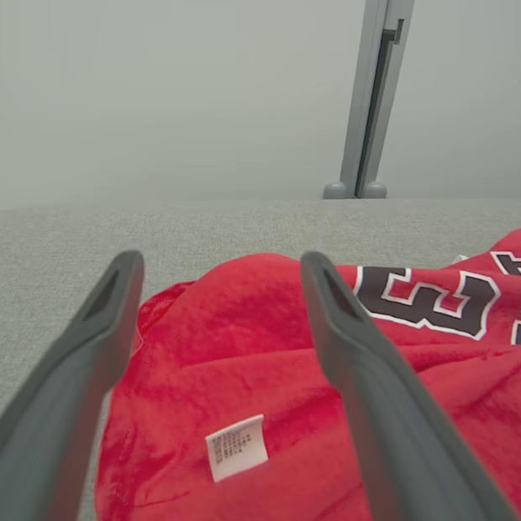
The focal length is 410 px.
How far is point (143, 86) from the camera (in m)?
0.65
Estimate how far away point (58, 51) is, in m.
0.62
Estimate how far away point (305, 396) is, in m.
0.20
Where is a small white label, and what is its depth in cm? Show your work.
Location: (233, 443)
Edges: (209, 459), (262, 437)
Apparent size = sqrt((262 - 209)^2 + (459 - 437)^2) = 57 px
Actual size ≈ 2.5 cm
Depth = focal length * actual size / apparent size = 410 * 2.5 / 57 = 18.0 cm
